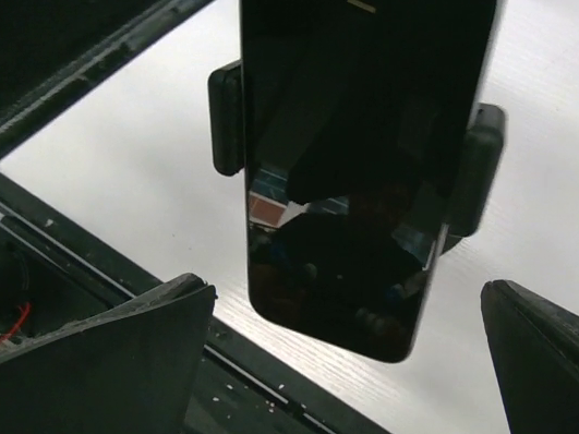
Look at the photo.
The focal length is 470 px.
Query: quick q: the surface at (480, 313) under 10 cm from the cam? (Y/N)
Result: N.
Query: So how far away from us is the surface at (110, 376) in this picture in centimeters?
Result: 9.3
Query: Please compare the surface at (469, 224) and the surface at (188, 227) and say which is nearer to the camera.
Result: surface at (469, 224)
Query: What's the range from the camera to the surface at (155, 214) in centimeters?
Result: 41.1
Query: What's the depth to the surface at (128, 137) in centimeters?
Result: 42.6
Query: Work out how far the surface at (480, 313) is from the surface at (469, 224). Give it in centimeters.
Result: 22.9
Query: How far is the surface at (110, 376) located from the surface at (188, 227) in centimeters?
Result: 31.4
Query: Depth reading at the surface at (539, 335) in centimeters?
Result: 9.8
